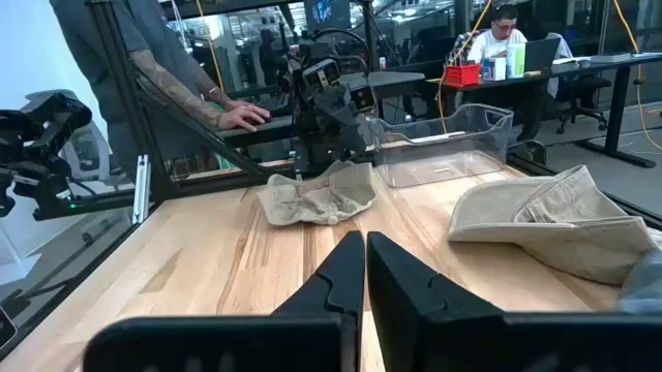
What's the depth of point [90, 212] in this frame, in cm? 76.1cm
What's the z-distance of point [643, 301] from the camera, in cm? 23.5cm
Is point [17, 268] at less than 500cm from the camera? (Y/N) Y
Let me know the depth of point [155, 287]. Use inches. 17.3in
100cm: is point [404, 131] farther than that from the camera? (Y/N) N
